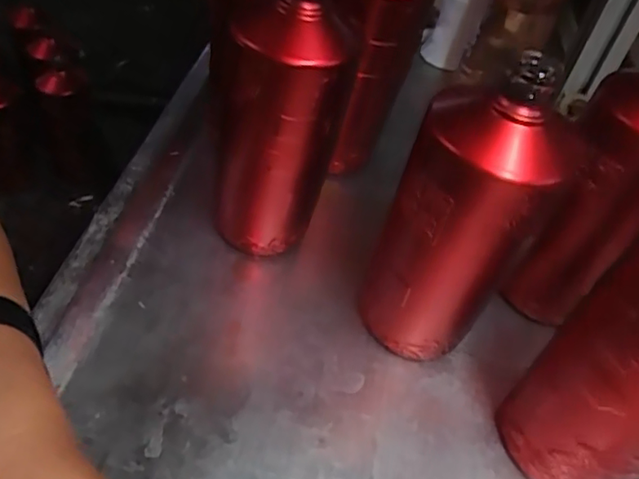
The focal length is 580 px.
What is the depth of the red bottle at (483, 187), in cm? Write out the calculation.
Opposite edges: (544, 55), (394, 353)
True size ~ 20.2 cm
Apparent size = sqrt((544 - 394)**2 + (353 - 55)**2) = 334 px
Distance from the camera = focal length * true size / apparent size = 580 * 20.2 / 334 = 35.1 cm
